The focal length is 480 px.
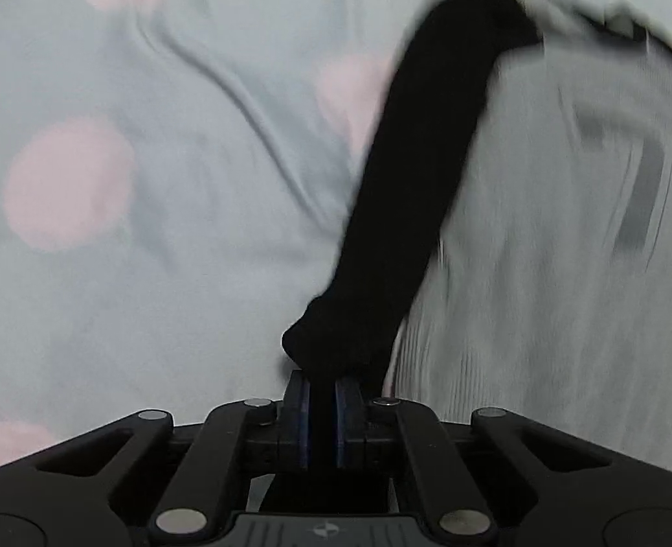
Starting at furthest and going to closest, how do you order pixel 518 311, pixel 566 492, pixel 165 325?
pixel 518 311
pixel 165 325
pixel 566 492

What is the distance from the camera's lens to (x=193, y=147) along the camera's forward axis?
0.212m

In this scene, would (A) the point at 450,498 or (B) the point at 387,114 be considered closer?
(A) the point at 450,498

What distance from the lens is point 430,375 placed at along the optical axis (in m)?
0.199

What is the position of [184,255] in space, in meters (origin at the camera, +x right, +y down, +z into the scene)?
(-0.064, -0.008, 0.197)

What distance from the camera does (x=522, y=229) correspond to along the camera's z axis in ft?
0.755

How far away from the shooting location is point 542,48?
28.1 centimetres

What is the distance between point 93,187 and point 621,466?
0.219 meters

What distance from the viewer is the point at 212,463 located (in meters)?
0.075

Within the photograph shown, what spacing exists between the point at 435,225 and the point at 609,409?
13.0 cm

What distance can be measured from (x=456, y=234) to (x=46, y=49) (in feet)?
0.809

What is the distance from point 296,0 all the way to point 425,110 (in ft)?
0.350

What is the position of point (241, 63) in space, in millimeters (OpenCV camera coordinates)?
(-49, -109, 231)

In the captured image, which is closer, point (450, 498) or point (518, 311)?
point (450, 498)

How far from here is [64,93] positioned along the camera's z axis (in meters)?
0.210

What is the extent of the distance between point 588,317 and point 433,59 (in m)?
0.162

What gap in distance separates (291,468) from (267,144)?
0.534 feet

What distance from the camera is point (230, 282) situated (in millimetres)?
197

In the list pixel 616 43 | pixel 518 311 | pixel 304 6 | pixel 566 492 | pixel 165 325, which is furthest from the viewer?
pixel 616 43

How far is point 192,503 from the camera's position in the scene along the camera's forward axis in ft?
0.208

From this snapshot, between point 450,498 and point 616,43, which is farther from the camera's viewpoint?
point 616,43

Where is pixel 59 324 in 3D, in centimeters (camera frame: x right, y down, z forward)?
(-11.6, 2.2, 17.9)

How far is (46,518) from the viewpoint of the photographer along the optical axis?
0.053 metres
